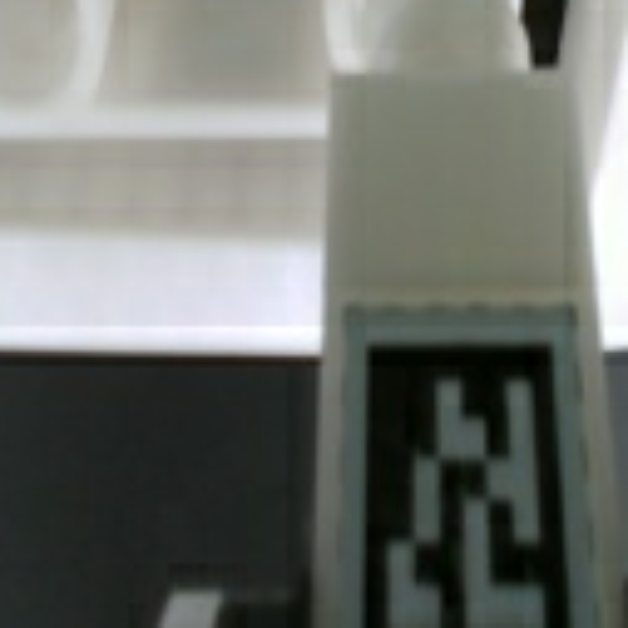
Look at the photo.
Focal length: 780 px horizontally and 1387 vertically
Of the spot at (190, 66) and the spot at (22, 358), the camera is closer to the spot at (190, 66).
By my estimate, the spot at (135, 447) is 23.5 cm from the camera.
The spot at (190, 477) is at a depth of 24.2 cm.
